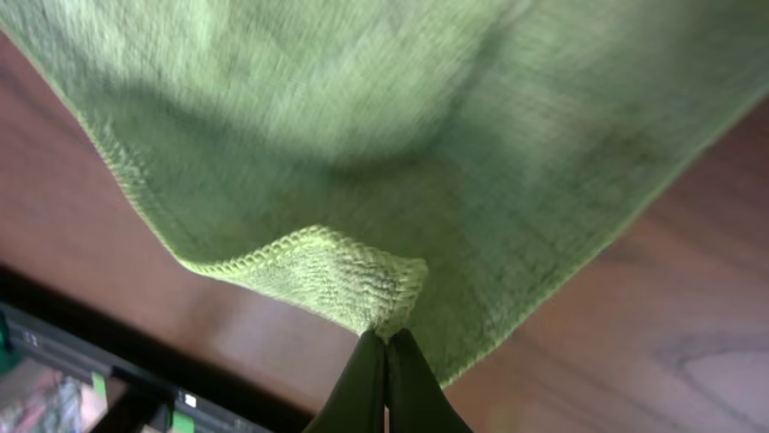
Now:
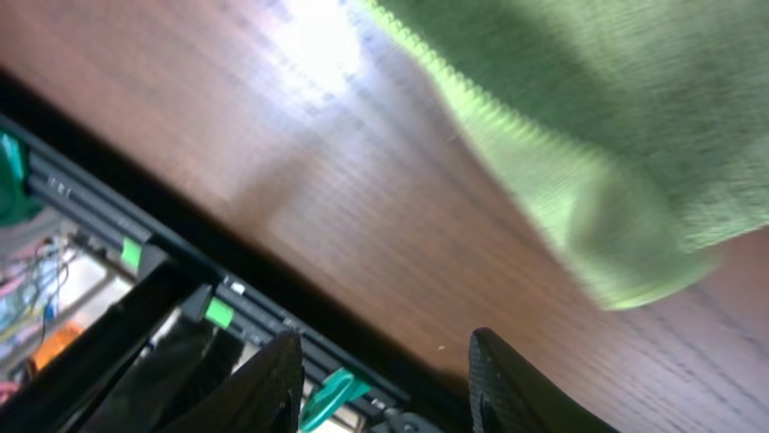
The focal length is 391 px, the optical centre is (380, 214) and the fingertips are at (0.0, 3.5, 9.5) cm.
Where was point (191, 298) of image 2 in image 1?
[155, 418]
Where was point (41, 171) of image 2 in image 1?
[16, 329]
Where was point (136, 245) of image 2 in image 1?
[101, 380]
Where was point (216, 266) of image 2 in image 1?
[169, 385]
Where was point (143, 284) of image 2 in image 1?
[109, 414]
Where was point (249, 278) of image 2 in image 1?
[198, 390]
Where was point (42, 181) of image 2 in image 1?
[19, 337]
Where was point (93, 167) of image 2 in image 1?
[55, 320]
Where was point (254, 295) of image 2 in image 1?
[204, 404]
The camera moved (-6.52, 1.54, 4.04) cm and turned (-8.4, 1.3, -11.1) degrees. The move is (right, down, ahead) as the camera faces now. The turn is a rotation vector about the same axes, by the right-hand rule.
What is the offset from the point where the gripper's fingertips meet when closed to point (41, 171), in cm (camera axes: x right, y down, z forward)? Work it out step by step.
In image 1: (16, 329)
Lens distortion: small
Without the rotation = (16, 329) rotated by (8.4, -1.3, 11.1) degrees = (-4, 199)
Disparity in x = -4 - 41 = -45 px
Pixels from centre = -4 - 380 = -384 px
Depth = (focal length * move right - pixels from centre * move ahead) / disparity = (391 * (-6.52) - (-384) * 4.04) / (-45) = (-2549.32 - (-1551.36)) / (-45) = -997.96 / (-45) = 22.2 cm
Right of the camera ≈ -19.5 cm
Down from the camera ≈ -2.5 cm
Offset = (right, down, depth) - fingertips = (-19.5, -2.5, 22.2) - (0.0, 3.5, 9.5) = (-19.5, -6.0, 12.7) cm
Is that point where the fingertips would close? no
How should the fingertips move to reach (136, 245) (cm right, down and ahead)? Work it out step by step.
In image 1: (101, 380)
Lens distortion: small
Without the rotation = (101, 380) rotated by (8.4, -1.3, 11.1) degrees = (78, 263)
Disparity in x = 78 - 136 = -58 px
Pixels from centre = 78 - 380 = -302 px
Depth = (focal length * move right - pixels from centre * move ahead) / disparity = (391 * (-6.52) - (-302) * 4.04) / (-58) = (-2549.32 - (-1220.08)) / (-58) = -1329.24 / (-58) = 22.9 cm
Right of the camera ≈ -14.5 cm
Down from the camera ≈ 1.8 cm
Offset = (right, down, depth) - fingertips = (-14.5, 1.8, 22.9) - (0.0, 3.5, 9.5) = (-14.5, -1.7, 13.4) cm
Is that point where the fingertips would close? no
